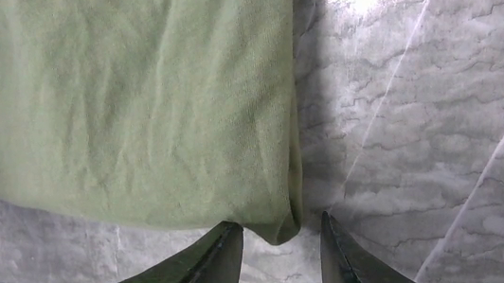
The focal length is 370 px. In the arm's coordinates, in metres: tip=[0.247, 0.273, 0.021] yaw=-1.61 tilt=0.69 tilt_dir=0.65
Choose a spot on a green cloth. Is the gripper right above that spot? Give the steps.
Green cloth: at (139, 109)
Where the gripper would land: (280, 225)
Gap right in the picture ≈ -0.054 m
Gap up in the picture ≈ 0.044 m
Picture right, in the arm's axes = (cos(yaw), sin(yaw)) = (cos(-1.61), sin(-1.61)) = (-0.039, -0.999)
Picture up, in the arm's axes = (-sin(yaw), cos(yaw)) = (0.999, -0.039)
Move = gap right × picture right + gap up × picture up = -0.054 × (-0.039, -0.999) + 0.044 × (0.999, -0.039) = (0.046, 0.052) m
Goal = tip + move = (0.247, 0.273) + (0.046, 0.052) = (0.293, 0.325) m
Length of the move = √(0.046² + 0.052²) = 0.069 m
Lined up (within 0.02 m)? 0.069 ≥ 0.02, so no
